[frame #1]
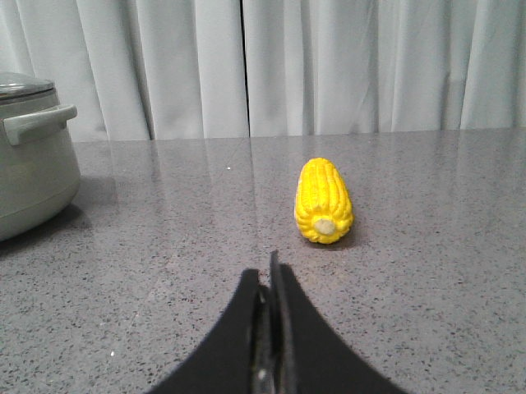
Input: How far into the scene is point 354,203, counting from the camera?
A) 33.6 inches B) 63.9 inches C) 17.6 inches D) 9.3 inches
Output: C
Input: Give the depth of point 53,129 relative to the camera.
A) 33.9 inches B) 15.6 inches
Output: B
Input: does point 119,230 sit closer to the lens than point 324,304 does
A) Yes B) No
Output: B
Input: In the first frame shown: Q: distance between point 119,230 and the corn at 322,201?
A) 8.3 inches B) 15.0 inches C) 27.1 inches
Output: A
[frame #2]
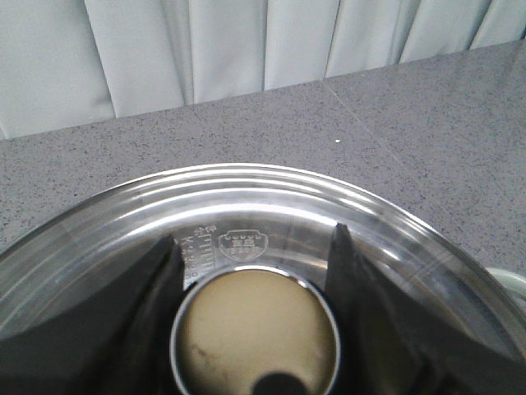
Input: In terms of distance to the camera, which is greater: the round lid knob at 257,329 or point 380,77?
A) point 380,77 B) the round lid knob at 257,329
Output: A
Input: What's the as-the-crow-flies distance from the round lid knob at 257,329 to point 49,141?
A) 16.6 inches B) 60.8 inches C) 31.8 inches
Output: A
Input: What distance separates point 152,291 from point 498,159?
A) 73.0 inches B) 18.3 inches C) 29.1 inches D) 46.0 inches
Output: B
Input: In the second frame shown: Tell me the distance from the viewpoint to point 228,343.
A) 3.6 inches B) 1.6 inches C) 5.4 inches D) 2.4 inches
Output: A
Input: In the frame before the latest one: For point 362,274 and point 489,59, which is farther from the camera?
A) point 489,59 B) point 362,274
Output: A
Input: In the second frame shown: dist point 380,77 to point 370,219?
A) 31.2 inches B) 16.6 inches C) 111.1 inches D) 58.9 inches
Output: B
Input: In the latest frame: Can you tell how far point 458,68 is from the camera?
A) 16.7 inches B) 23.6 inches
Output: B
